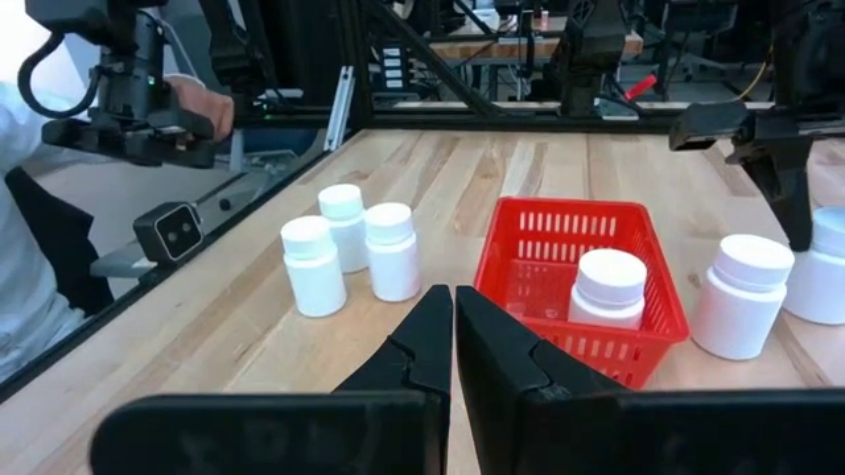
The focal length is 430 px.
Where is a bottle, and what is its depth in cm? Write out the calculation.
Pixel: (312, 263)
Edges: (301, 218), (325, 316)
Span in pixels = √((325 - 301)² + (316 - 218)²) = 101 px
Real span ≈ 7.7 cm
Distance from the camera = focal length · real span / span in pixels = 430 · 7.7 / 101 = 32.8 cm
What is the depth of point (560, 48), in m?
0.632
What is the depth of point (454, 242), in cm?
41.5
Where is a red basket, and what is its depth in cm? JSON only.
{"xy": [544, 231], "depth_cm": 35.7}
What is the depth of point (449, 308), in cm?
9.0
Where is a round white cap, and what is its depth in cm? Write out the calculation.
Pixel: (611, 269)
Edges: (577, 277), (646, 277)
Span in pixels = 646 - 577 = 69 px
Real span ≈ 3.7 cm
Distance from the camera = focal length · real span / span in pixels = 430 · 3.7 / 69 = 23.1 cm
